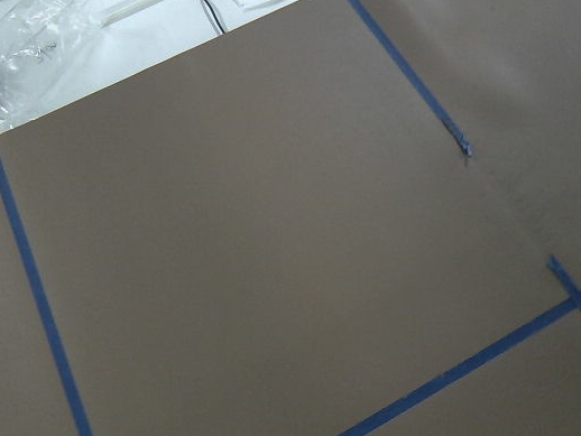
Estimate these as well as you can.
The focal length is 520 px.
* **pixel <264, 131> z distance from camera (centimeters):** 50.4
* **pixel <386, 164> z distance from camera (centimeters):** 48.5
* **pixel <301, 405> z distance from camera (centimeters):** 41.1
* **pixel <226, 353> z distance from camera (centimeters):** 42.8
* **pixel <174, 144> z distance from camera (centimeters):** 50.2
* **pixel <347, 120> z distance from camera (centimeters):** 50.4
